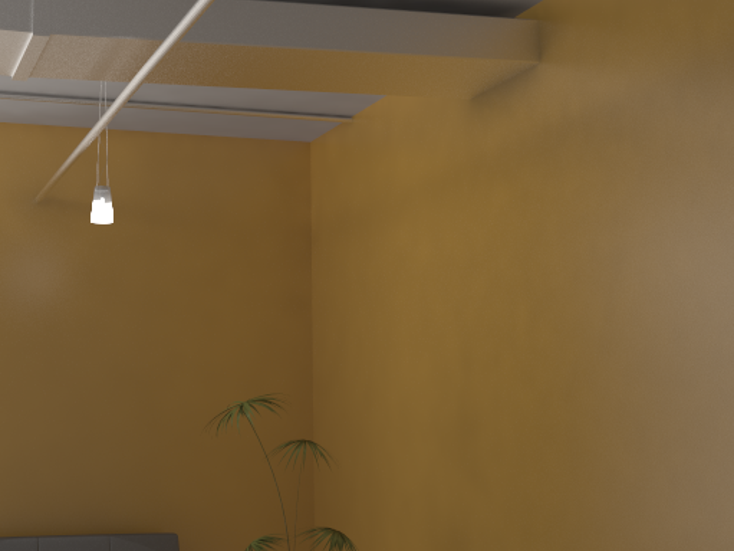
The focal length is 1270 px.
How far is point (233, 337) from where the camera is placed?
12.1 metres

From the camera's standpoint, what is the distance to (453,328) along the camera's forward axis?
9643 millimetres

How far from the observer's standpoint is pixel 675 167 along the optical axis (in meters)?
7.21

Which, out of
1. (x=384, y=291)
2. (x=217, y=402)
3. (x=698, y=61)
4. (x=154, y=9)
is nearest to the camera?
(x=698, y=61)

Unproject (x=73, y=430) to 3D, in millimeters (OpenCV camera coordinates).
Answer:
(-2666, 1417, 11419)

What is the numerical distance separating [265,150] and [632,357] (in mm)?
5776

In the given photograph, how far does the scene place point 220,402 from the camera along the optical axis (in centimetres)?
1199

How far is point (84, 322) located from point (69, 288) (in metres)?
0.35

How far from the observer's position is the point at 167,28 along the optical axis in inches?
300

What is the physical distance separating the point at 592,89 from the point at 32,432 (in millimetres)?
6042

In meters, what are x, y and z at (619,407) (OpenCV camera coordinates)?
(1.46, 0.77, 7.63)

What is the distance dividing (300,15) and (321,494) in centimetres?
553

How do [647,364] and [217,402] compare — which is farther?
[217,402]

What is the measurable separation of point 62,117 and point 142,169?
968 mm

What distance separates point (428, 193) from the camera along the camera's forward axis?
10101 mm

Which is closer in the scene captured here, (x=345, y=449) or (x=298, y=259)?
(x=345, y=449)

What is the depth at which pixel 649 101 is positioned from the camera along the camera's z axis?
745 centimetres

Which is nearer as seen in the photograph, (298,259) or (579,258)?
(579,258)

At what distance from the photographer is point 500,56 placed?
8.48m

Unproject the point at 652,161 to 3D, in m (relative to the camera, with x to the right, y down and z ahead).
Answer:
(1.60, -0.64, 7.41)

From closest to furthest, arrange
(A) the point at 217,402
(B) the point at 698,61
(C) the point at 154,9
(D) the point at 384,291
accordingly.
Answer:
(B) the point at 698,61
(C) the point at 154,9
(D) the point at 384,291
(A) the point at 217,402

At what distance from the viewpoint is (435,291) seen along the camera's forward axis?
32.6 ft

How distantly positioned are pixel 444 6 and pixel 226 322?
453 centimetres
